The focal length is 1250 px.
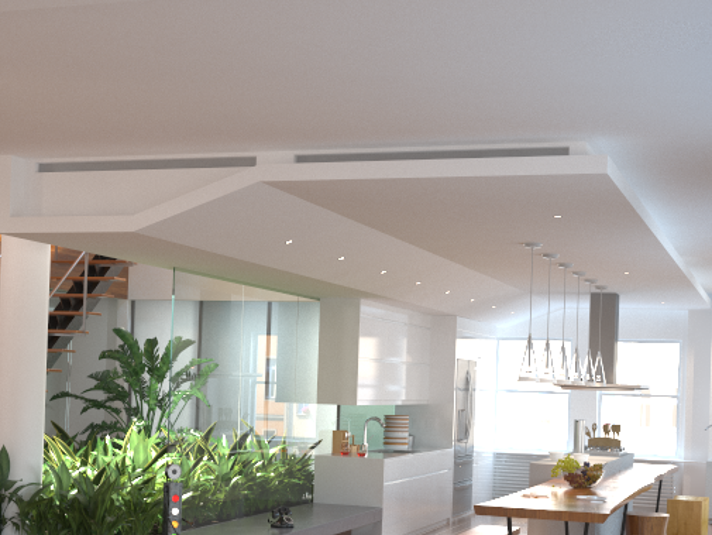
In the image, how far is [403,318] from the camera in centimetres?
1280

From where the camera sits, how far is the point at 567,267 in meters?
10.3

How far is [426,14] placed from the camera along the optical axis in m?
4.21

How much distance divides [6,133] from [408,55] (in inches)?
105

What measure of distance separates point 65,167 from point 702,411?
10.2 m

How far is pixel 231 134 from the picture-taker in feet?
20.8

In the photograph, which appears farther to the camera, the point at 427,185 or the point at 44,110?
the point at 427,185

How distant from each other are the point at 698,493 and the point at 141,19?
1237 cm

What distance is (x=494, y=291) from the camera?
12748mm

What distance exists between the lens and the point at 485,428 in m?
15.1

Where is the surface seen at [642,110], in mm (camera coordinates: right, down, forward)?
(1242, -675, 5510)

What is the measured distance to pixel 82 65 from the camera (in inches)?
198

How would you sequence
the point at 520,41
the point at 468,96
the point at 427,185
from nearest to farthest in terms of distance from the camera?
the point at 520,41 < the point at 468,96 < the point at 427,185

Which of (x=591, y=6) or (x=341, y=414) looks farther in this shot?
(x=341, y=414)

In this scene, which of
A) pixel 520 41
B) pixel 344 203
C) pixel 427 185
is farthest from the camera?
pixel 344 203

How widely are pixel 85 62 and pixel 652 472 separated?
348 inches

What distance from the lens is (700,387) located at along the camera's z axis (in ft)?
50.0

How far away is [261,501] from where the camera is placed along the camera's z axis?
10.3m

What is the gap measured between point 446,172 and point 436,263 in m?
4.07

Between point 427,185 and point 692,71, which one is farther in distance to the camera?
point 427,185

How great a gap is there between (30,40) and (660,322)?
1207 cm

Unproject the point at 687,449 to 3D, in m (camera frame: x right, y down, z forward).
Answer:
(4.06, 2.23, 15.23)

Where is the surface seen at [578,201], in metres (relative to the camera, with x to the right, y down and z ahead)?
(1.22, -0.36, 6.93)
